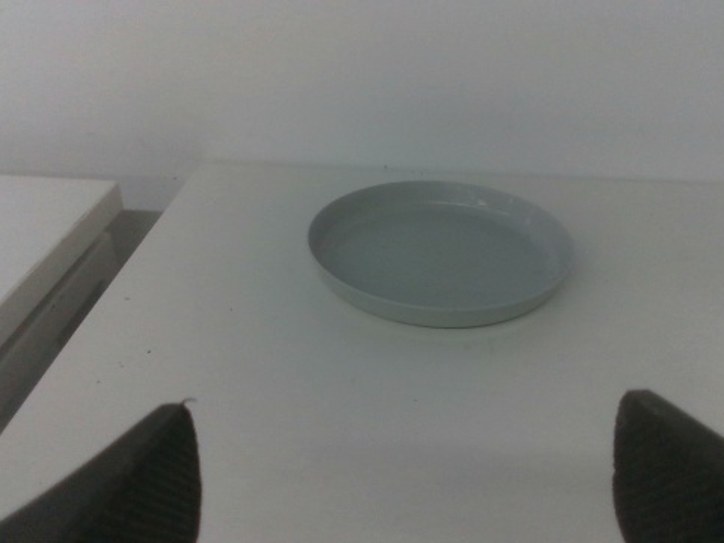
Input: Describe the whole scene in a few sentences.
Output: A shallow, round grey dish with a raised rim sits empty on a white tabletop in front of a plain pale wall. Another white surface is partly visible at the left edge, and two dark, blurry gripper fingers reach in from the lower corners.
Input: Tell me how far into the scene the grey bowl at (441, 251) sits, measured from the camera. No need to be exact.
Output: 485 millimeters
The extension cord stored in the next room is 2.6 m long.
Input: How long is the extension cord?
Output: The extension cord is 2.6 m long.
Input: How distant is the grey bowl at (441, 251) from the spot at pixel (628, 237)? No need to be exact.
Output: 148 millimeters
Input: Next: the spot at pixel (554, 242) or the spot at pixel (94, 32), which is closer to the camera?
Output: the spot at pixel (554, 242)
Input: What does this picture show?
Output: It shows an empty, round grey dish on a white table, seen from between two dark gripper fingers.
